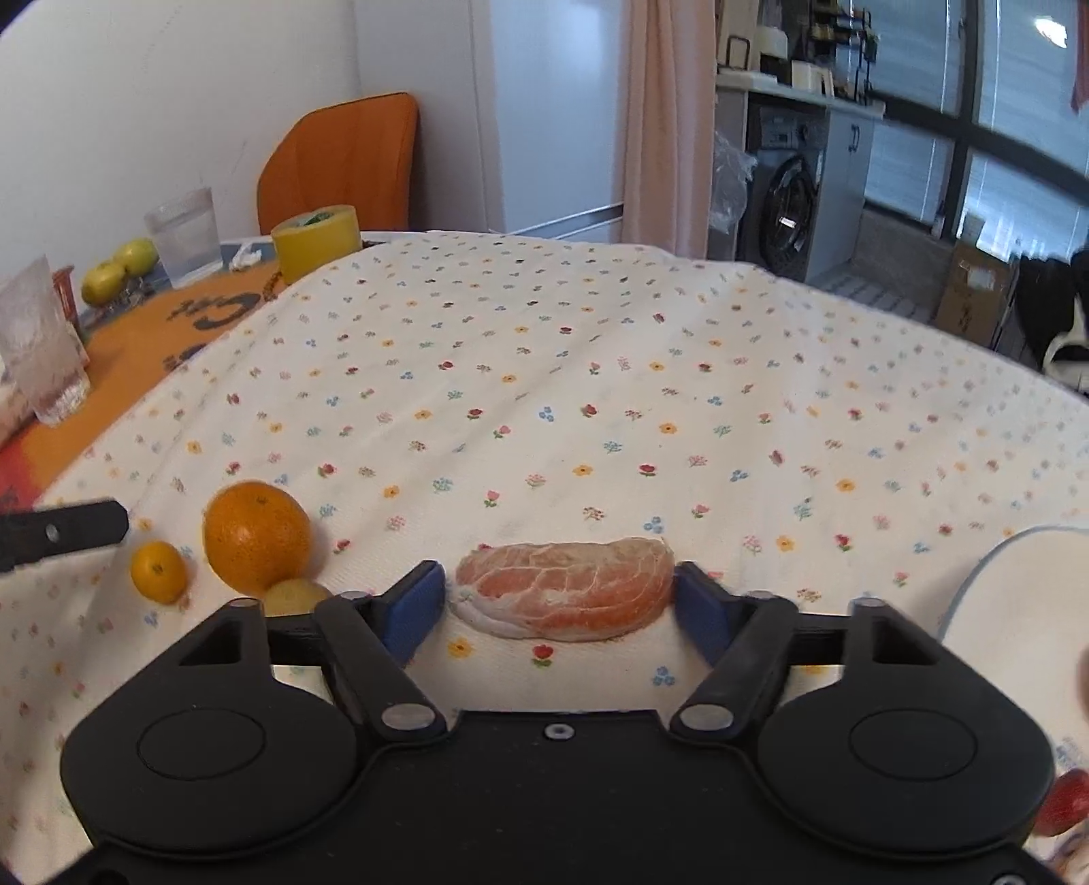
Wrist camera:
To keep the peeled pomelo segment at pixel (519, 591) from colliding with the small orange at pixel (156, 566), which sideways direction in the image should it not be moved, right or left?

Left.

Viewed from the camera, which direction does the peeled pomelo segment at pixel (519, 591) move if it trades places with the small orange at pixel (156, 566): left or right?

Left.

